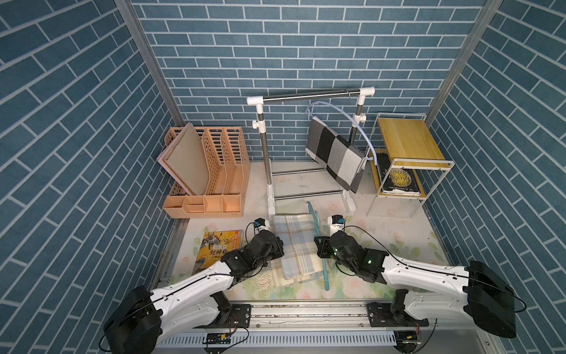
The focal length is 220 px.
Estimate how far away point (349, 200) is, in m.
1.02
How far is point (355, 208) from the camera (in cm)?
99.4
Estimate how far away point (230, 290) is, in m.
0.80
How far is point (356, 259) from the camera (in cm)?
60.9
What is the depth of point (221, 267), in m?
0.56
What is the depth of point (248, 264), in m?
0.63
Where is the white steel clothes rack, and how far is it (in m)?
(270, 196), 1.032 m
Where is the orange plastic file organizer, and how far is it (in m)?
(227, 172), 1.042 m
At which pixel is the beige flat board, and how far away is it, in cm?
(188, 163), 103.6 cm
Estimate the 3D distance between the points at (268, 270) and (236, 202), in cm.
33.8
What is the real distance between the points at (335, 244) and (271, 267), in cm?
34.5
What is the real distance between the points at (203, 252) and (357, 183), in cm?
71.1
